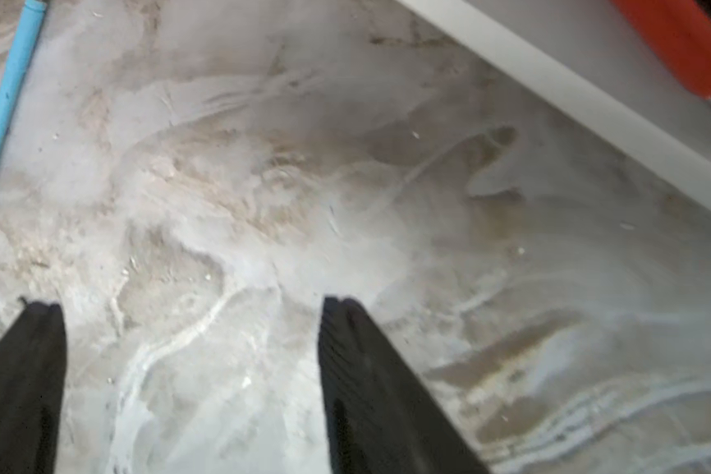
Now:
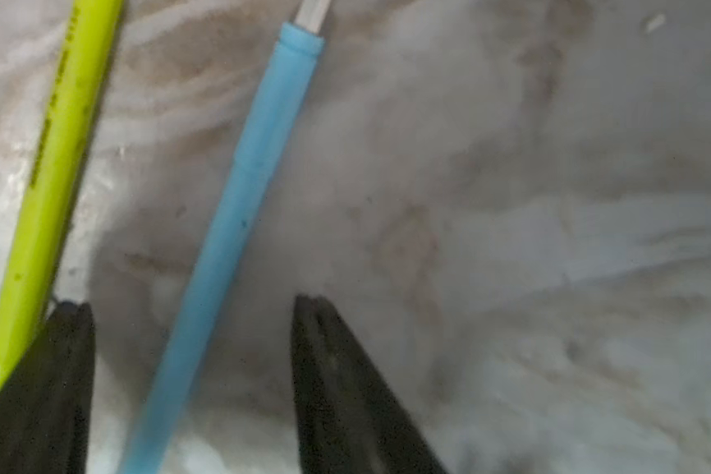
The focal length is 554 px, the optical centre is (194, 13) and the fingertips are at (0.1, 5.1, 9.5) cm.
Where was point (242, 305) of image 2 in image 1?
[15, 148]
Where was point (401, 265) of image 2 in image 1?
[92, 121]
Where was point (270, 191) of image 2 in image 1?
[25, 83]
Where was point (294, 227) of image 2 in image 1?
[40, 103]
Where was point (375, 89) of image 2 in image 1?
[76, 30]
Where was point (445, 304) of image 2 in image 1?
[114, 141]
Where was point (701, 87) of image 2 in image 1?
[224, 20]
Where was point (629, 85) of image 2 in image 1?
[191, 21]
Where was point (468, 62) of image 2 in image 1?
[118, 13]
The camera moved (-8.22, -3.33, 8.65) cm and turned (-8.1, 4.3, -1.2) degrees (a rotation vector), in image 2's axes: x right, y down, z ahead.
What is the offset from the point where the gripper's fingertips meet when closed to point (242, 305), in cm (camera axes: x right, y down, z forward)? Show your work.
Same point in image 1: (15, 148)
Lens distortion: small
Without the rotation = (15, 148) rotated by (8.1, -4.3, 1.2) degrees = (-29, 66)
Parallax in x = -29 - 242 = -271 px
Pixels from centre = -29 - 194 = -223 px
Depth = (focal length × move right - pixels from centre × move ahead) / parallax = (554 × (-8.22) - (-223) × 8.65) / (-271) = (-4553.88 - (-1928.95)) / (-271) = -2624.93 / (-271) = 9.7 cm
Right of the camera ≈ 0.8 cm
Down from the camera ≈ 4.8 cm
Offset = (right, down, depth) - fingertips = (0.8, 4.8, 9.7) - (0.1, 5.1, 9.5) = (0.7, -0.3, 0.2) cm
Would closing now pinch that exact spot? yes
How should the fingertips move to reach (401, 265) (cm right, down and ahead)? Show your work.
Same point in image 1: (92, 121)
Lens distortion: small
Without the rotation = (92, 121) rotated by (8.1, -4.3, 1.2) degrees = (49, 40)
Parallax in x = 49 - 401 = -352 px
Pixels from centre = 49 - 194 = -145 px
Depth = (focal length × move right - pixels from centre × move ahead) / parallax = (554 × (-8.22) - (-145) × 8.65) / (-352) = (-4553.88 - (-1254.25)) / (-352) = -3299.63 / (-352) = 9.4 cm
Right of the camera ≈ 3.5 cm
Down from the camera ≈ 4.0 cm
Offset = (right, down, depth) - fingertips = (3.5, 4.0, 9.4) - (0.1, 5.1, 9.5) = (3.4, -1.1, -0.1) cm
Would closing now pinch that exact spot? maybe
